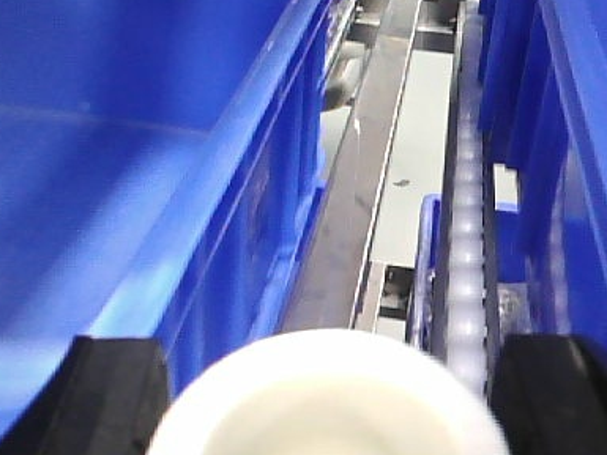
measured depth of the roller track at (462, 221): 55cm
the point at (37, 298) range from camera: 46cm
the point at (171, 454) camera distance: 9cm
viewer distance to the point at (163, 307): 22cm
foreground pick, the point at (290, 350) vs the point at (10, 397): The point at (290, 350)
depth at the point at (242, 46): 57cm
measured depth of the point at (374, 449): 10cm
